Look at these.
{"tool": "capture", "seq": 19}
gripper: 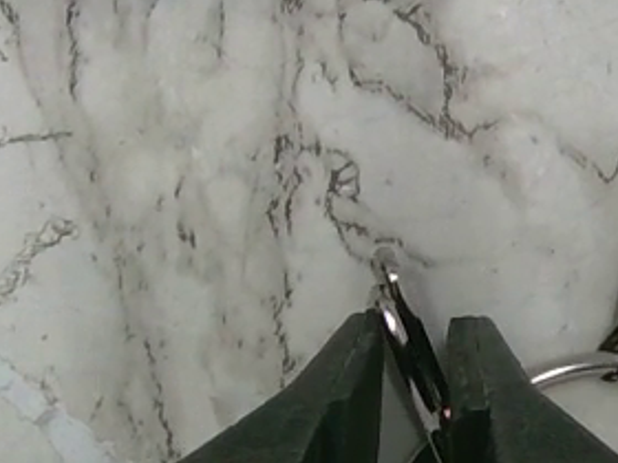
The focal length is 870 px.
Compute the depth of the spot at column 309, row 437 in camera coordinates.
92 millimetres, roughly.

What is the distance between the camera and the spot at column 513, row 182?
It's about 152 millimetres away.

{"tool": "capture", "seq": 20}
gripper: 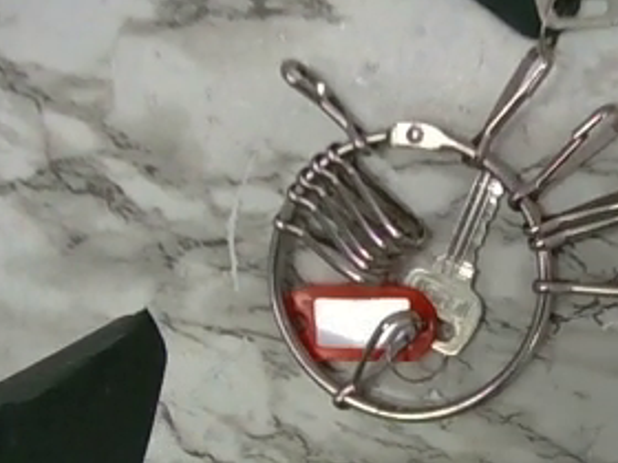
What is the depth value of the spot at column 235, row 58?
Approximately 268 millimetres.

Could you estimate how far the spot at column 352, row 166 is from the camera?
Estimated at 254 millimetres.

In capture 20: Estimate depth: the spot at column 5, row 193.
Maybe 307 millimetres.

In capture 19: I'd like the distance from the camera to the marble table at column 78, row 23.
The camera is 160 millimetres from the marble table at column 78, row 23.

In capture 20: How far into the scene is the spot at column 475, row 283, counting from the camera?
The camera is 241 millimetres from the spot at column 475, row 283.

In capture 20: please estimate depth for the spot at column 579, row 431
That's 231 millimetres.

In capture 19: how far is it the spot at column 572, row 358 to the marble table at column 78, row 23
About 106 millimetres, straight-line.

